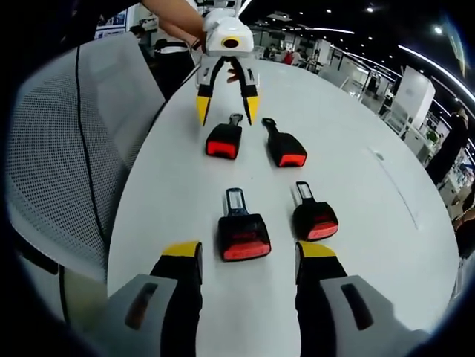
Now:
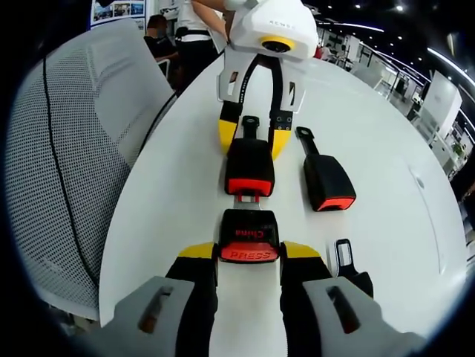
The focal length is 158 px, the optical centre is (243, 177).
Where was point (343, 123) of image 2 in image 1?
[302, 115]
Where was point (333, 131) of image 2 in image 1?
[293, 120]
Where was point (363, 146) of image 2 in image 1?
[319, 129]
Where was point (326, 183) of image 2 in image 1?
[283, 146]
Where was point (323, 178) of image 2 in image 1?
[281, 144]
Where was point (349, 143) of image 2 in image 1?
[307, 128]
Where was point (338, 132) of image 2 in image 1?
[297, 121]
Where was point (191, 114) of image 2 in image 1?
[181, 113]
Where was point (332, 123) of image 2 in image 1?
[292, 114]
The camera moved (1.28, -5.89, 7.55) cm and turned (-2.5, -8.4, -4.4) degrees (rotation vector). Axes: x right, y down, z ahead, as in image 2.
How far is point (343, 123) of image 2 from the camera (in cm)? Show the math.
Same point in image 1: (302, 115)
Lens distortion: too large to triangulate
Depth by eye ≈ 30.3 cm
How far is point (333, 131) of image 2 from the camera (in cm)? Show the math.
Same point in image 1: (293, 120)
Lens distortion: too large to triangulate
Depth by eye ≈ 27.6 cm
